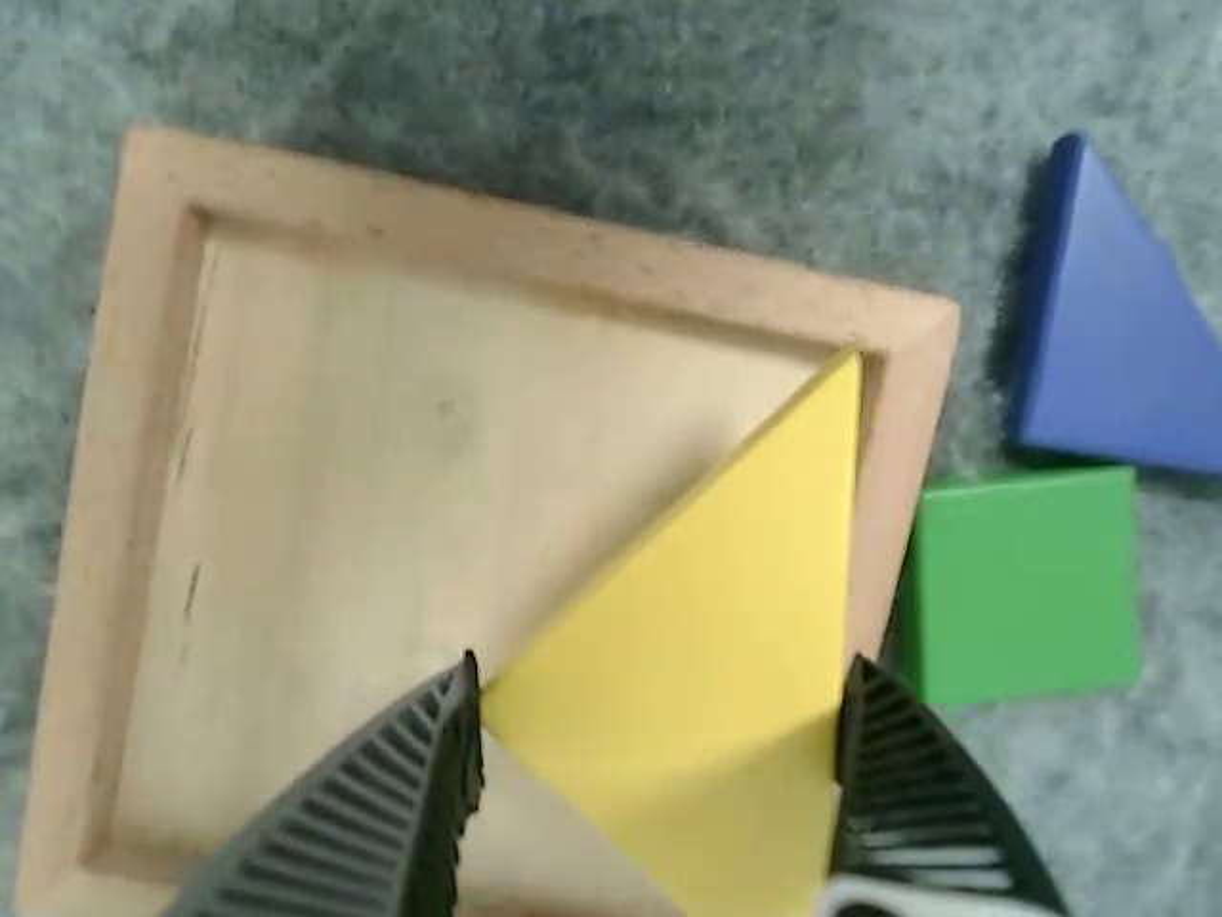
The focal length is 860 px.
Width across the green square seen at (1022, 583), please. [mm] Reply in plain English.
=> Roughly 38 mm.
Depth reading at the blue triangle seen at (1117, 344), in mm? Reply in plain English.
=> About 132 mm.
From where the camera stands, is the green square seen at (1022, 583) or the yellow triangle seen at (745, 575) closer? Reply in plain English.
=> The yellow triangle is closer.
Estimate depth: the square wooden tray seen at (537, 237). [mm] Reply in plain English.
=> Its depth is about 125 mm.
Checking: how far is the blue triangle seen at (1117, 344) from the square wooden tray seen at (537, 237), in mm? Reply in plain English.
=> That's roughly 89 mm.
